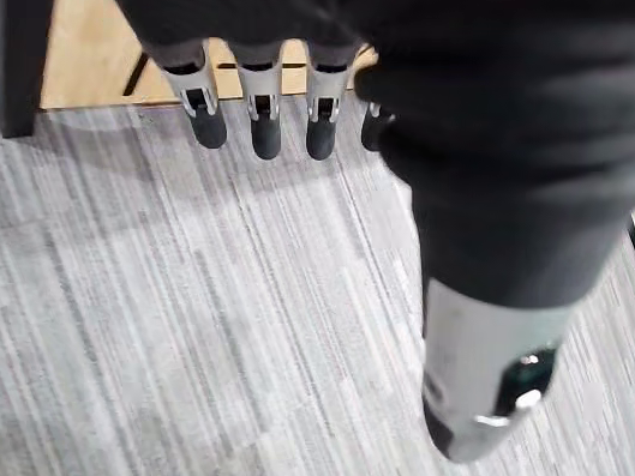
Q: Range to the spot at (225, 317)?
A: 61.9 cm
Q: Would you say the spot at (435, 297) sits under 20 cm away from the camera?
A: yep
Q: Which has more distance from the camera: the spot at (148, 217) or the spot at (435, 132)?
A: the spot at (148, 217)
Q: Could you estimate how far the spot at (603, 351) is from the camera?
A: 154.7 cm
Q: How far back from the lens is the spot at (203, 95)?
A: 13.5 cm
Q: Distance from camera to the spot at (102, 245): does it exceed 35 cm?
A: yep
